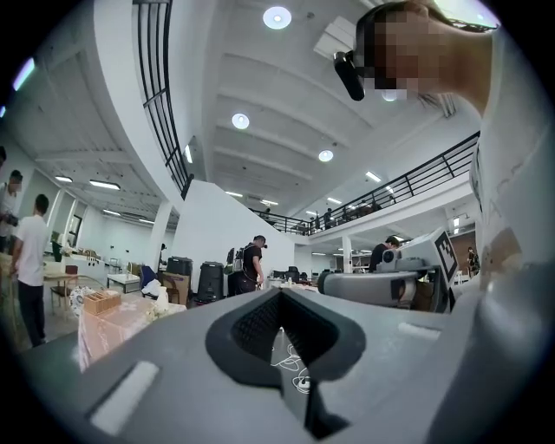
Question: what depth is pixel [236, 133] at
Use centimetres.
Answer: Its depth is about 490.6 centimetres.

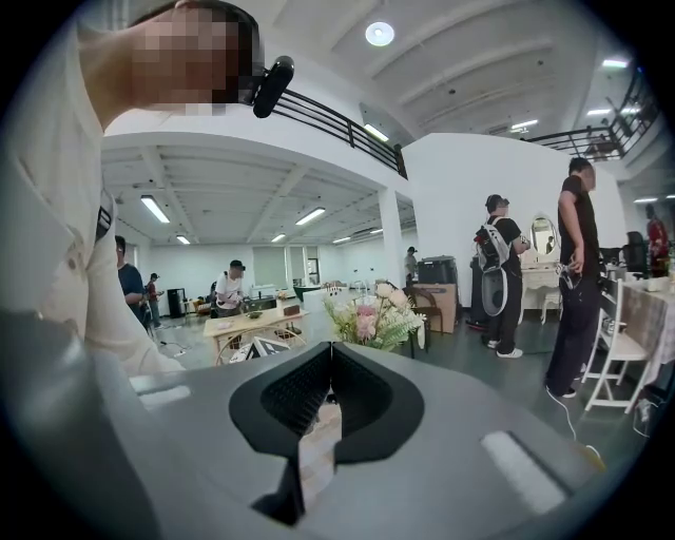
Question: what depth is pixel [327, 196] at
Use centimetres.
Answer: Its depth is about 337.2 centimetres.

